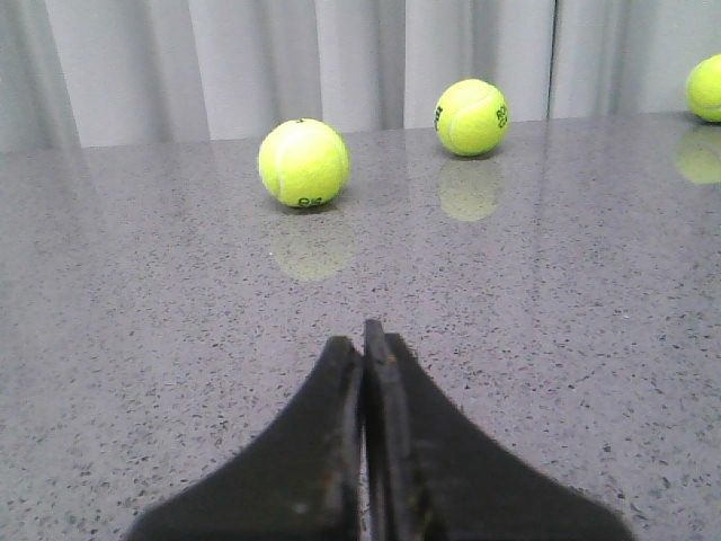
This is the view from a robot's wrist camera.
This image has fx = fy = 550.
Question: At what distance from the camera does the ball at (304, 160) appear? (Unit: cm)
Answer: ~41.4 cm

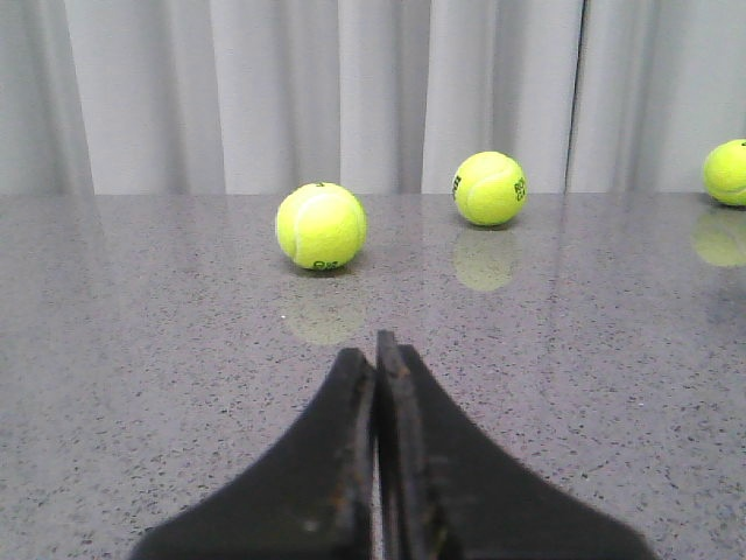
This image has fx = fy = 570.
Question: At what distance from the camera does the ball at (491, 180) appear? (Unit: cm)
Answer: ~52.1 cm

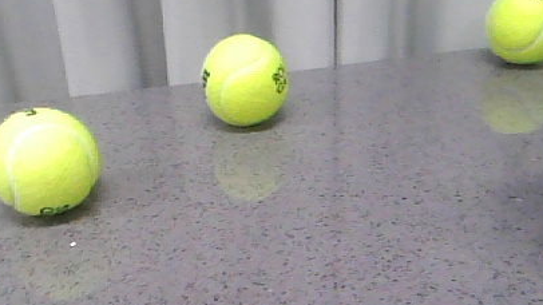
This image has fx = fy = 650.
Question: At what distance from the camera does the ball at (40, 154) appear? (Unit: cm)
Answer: ~39.7 cm

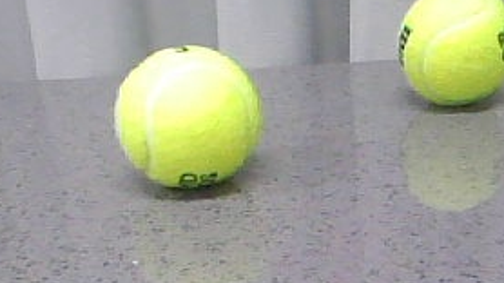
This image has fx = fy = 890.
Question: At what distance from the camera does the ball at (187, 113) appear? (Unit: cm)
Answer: ~41.4 cm

